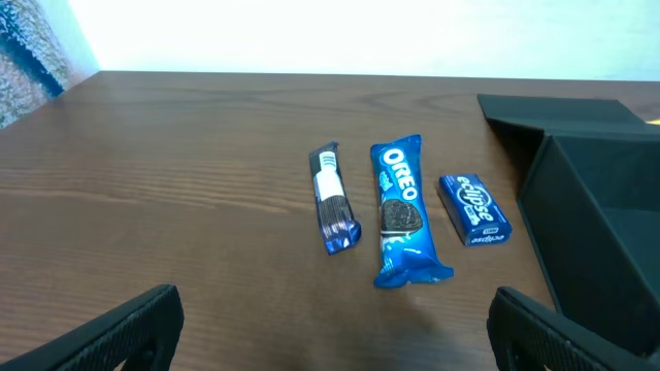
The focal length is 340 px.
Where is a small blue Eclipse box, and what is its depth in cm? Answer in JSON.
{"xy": [482, 225], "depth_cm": 28.6}
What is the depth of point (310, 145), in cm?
42.6
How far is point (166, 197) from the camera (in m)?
0.359
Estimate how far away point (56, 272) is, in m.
0.288
